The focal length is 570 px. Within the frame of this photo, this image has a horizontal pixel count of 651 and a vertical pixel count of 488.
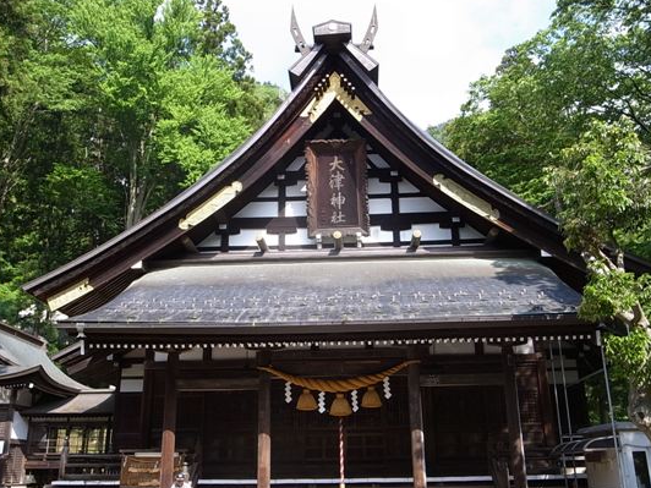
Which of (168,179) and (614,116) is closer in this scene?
(614,116)

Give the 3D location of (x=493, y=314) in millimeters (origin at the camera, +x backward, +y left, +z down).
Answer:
(-9151, -2688, 1136)

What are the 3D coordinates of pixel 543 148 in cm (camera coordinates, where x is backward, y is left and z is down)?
(-1961, -743, -324)

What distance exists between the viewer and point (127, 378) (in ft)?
41.7

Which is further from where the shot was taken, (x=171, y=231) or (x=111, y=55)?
(x=111, y=55)

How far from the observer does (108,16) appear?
27.2 m

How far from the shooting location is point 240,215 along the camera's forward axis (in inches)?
494

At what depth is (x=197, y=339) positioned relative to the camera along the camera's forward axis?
32.2ft

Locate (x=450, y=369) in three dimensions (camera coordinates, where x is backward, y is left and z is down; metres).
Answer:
(-10.86, -2.38, 2.40)

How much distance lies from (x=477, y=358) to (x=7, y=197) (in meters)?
26.1

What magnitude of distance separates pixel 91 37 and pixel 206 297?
22.8m

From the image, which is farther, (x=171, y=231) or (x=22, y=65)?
(x=22, y=65)

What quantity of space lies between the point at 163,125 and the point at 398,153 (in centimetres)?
1774

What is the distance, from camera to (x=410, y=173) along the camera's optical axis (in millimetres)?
12056

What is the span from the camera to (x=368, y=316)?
30.5ft

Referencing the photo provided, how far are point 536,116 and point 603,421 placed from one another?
10415 mm

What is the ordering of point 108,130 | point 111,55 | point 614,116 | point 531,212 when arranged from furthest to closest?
point 108,130 → point 111,55 → point 614,116 → point 531,212

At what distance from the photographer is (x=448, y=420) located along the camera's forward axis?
11.8 meters

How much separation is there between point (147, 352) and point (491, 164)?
1864 cm

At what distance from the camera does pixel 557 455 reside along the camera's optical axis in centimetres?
1051

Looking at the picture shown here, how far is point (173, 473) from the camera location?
9.93 m

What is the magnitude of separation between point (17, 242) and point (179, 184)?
31.3 ft

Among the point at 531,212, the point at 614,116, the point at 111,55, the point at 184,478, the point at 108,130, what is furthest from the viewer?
the point at 108,130
